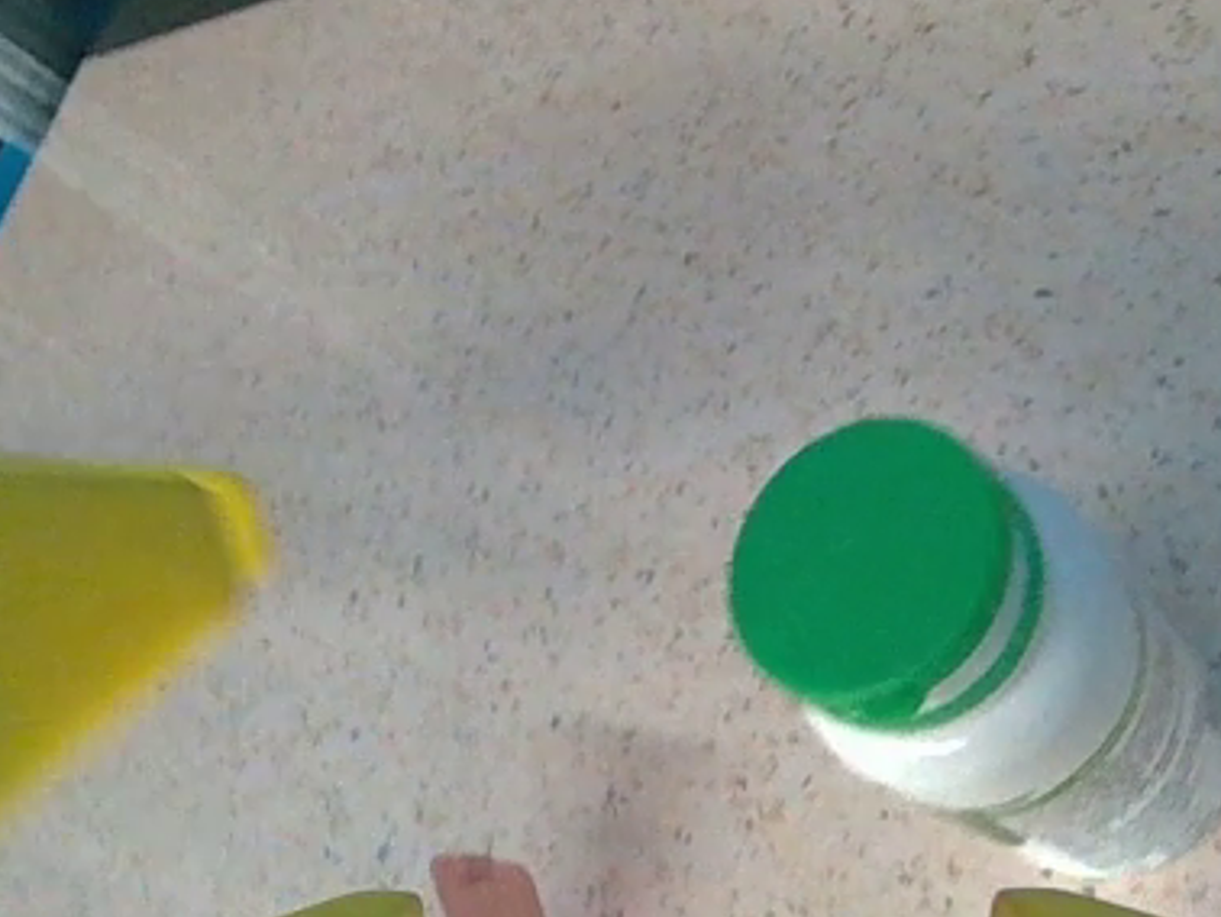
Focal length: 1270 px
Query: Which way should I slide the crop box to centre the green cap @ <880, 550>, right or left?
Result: Right
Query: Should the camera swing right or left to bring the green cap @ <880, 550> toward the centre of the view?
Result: Right
